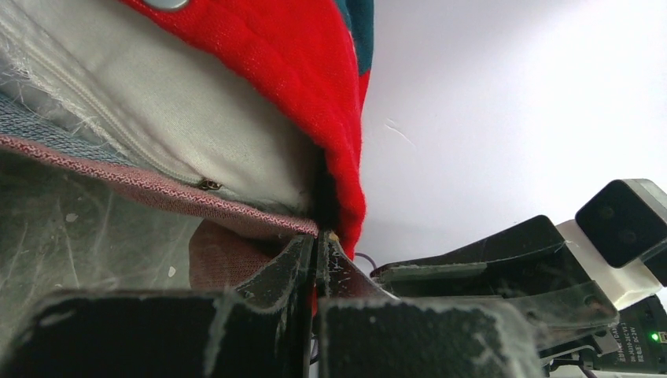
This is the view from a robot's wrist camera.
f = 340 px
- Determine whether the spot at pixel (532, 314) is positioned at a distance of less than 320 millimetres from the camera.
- Yes
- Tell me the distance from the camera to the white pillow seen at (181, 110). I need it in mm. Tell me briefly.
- Somewhere near 120 millimetres.
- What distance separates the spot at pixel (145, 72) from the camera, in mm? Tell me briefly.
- I'd say 113 millimetres.
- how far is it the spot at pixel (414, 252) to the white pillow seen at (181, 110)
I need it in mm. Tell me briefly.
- That's roughly 692 millimetres.
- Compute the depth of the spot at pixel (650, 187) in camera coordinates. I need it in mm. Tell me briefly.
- Roughly 199 millimetres from the viewpoint.
